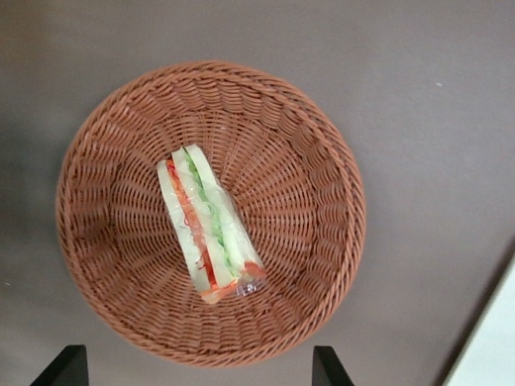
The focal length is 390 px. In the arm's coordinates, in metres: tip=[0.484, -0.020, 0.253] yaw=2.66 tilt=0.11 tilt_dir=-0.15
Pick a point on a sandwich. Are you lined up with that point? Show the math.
Sandwich: at (208, 229)
Spot straight below the gripper: (233, 261)
Offset right in the picture ≈ -0.021 m
Offset up in the picture ≈ 0.021 m
Picture right, in the arm's axes = (cos(yaw), sin(yaw)) = (cos(2.66), sin(2.66)) = (-0.886, 0.463)
Picture up, in the arm's axes = (-sin(yaw), cos(yaw)) = (-0.463, -0.886)
Move = offset right × picture right + offset up × picture up = -0.021 × (-0.886, 0.463) + 0.021 × (-0.463, -0.886) = (0.009, -0.028) m
New position = tip + move = (0.484, -0.020) + (0.009, -0.028) = (0.493, -0.048) m
Distance to move = √(0.009² + (-0.028)²) = 0.029 m
Lined up (within 0.02 m)? 0.029 ≥ 0.02, so no
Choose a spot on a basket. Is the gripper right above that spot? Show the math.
Basket: at (309, 185)
Spot straight below the gripper: (233, 261)
Offset right in the picture ≈ 0.067 m
Offset up in the picture ≈ 0.049 m
Picture right, in the arm's axes = (cos(yaw), sin(yaw)) = (cos(2.66), sin(2.66)) = (-0.886, 0.463)
Picture up, in the arm's axes = (-sin(yaw), cos(yaw)) = (-0.463, -0.886)
Move = offset right × picture right + offset up × picture up = 0.067 × (-0.886, 0.463) + 0.049 × (-0.463, -0.886) = (-0.082, -0.012) m
New position = tip + move = (0.484, -0.020) + (-0.082, -0.012) = (0.402, -0.032) m
Distance to move = √((-0.082)² + (-0.012)²) = 0.083 m
Lined up (within 0.02 m)? 0.083 ≥ 0.02, so no
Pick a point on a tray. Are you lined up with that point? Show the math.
Tray: at (507, 362)
Spot straight below the gripper: (233, 261)
Offset right in the picture ≈ 0.288 m
Offset up in the picture ≈ -0.146 m
Picture right, in the arm's axes = (cos(yaw), sin(yaw)) = (cos(2.66), sin(2.66)) = (-0.886, 0.463)
Picture up, in the arm's axes = (-sin(yaw), cos(yaw)) = (-0.463, -0.886)
Move = offset right × picture right + offset up × picture up = 0.288 × (-0.886, 0.463) + (-0.146) × (-0.463, -0.886) = (-0.188, 0.263) m
New position = tip + move = (0.484, -0.020) + (-0.188, 0.263) = (0.296, 0.243) m
Distance to move = √((-0.188)² + 0.263²) = 0.323 m
Lined up (within 0.02 m)? 0.323 ≥ 0.02, so no
